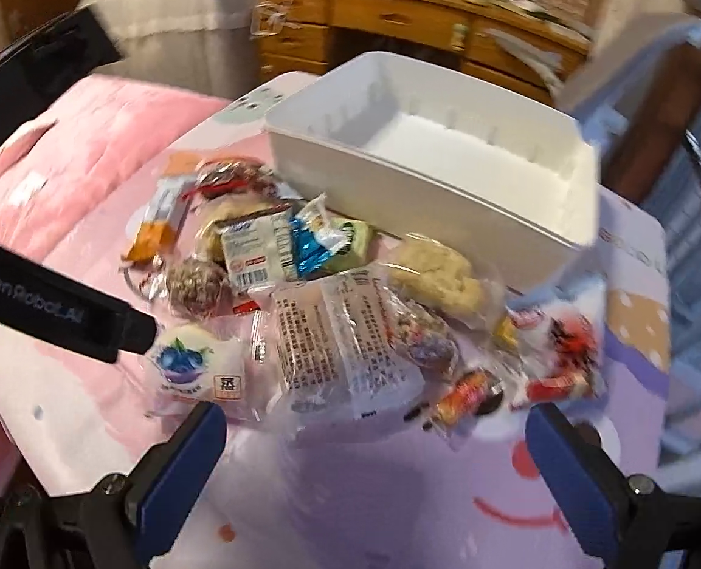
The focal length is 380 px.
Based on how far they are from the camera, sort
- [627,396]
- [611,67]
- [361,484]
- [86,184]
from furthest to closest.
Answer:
[86,184], [611,67], [627,396], [361,484]

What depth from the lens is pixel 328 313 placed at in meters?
0.258

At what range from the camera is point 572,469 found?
7.6 cm

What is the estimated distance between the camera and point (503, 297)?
0.282 meters

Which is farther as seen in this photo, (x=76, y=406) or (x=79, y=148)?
(x=79, y=148)

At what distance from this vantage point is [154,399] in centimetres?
24.5

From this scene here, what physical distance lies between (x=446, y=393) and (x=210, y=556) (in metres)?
0.210

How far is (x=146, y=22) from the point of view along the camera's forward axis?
1.257 meters

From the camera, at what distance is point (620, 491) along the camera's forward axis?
5.9 centimetres

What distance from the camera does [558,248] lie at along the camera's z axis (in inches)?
9.76

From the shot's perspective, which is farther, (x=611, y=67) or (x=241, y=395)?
(x=611, y=67)

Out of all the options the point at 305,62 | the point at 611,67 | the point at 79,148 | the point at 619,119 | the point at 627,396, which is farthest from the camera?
the point at 305,62

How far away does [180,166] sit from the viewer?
42.5cm

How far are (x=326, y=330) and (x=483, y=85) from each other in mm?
369

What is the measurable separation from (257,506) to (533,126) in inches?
19.55

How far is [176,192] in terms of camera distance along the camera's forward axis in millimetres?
369

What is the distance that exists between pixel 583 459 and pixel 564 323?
176 mm

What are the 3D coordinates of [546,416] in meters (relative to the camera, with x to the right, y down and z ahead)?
(0.059, 0.040, 0.096)

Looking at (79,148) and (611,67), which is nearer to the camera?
(611,67)

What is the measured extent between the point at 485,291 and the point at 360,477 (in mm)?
169

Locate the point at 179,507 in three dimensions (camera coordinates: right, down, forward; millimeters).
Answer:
(-47, 59, 79)

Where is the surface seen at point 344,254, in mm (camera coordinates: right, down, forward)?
(-5, -25, 319)

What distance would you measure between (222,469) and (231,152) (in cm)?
36.8
